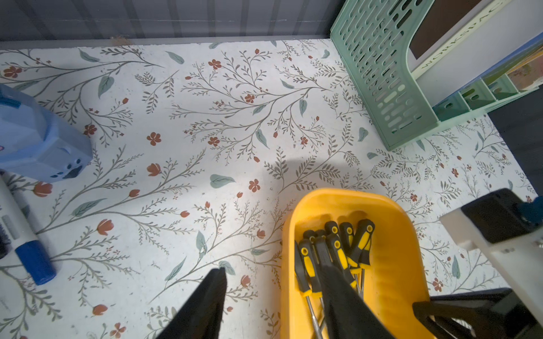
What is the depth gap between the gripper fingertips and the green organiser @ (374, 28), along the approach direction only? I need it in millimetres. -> 297 mm.
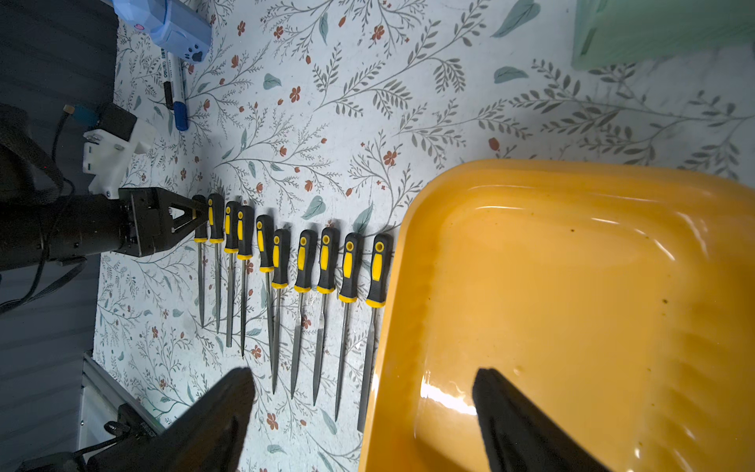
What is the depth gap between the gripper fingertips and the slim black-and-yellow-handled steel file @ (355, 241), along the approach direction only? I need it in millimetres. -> 151 mm.
